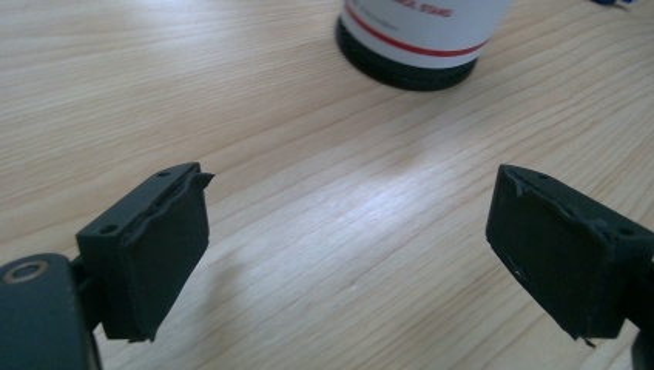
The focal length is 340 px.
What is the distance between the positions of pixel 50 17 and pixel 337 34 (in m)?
0.152

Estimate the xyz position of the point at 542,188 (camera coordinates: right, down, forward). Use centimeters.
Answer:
(5.0, 0.1, 7.7)

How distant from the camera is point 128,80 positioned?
159 mm

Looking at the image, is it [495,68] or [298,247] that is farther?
[495,68]

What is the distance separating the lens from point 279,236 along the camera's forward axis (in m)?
0.128

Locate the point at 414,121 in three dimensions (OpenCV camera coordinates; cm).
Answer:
(4.3, -3.2, 16.5)

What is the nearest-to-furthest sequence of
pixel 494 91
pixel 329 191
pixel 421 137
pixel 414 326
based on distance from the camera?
pixel 414 326 → pixel 329 191 → pixel 421 137 → pixel 494 91

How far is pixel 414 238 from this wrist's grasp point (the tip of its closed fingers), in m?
0.038

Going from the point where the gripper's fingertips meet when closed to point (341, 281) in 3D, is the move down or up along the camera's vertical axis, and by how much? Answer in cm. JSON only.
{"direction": "down", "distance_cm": 3.3}

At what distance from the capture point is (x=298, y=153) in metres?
0.148

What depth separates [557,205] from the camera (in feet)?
0.235

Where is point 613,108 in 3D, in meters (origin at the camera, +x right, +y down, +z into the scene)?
(0.160, -0.043, 0.186)

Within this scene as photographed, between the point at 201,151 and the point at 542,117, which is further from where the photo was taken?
the point at 542,117

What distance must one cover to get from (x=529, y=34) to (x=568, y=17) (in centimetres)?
4.4

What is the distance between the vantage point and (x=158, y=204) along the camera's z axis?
7.4cm

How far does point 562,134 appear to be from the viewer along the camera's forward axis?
0.171 meters

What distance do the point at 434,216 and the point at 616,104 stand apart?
0.465 feet

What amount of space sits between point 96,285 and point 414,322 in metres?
0.096

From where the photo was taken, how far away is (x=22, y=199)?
125mm

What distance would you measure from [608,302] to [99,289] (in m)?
0.098

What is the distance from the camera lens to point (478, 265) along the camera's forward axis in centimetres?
13.0

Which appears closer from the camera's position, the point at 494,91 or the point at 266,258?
the point at 266,258

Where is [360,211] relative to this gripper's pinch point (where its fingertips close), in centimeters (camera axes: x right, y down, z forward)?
(0.4, 0.9, 2.5)

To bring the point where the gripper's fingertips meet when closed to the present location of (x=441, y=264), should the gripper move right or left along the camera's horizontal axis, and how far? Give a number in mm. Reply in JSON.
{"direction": "right", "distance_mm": 34}

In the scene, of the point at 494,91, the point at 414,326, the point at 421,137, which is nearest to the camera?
the point at 414,326

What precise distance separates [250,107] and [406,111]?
0.251 feet

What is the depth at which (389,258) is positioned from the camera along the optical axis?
12.8cm
